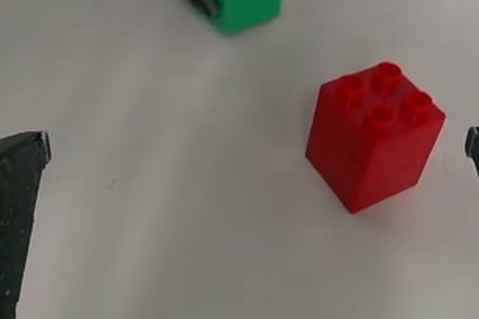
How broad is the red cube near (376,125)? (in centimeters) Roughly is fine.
Roughly 5cm.
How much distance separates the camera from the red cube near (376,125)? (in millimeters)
194mm, roughly.
